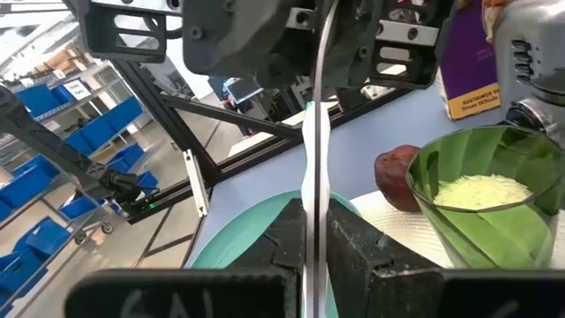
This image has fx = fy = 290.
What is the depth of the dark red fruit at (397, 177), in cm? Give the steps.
Real size ≈ 6.8 cm
Opposite edges: (397, 147), (397, 208)
Size in pixels = 208 − 147 = 61 px
Depth = focal length × real size ÷ size in pixels = 290 × 6.8 ÷ 61 = 32.3 cm
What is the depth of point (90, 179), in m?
0.651
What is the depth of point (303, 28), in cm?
11.6
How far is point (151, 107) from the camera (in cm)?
58.0
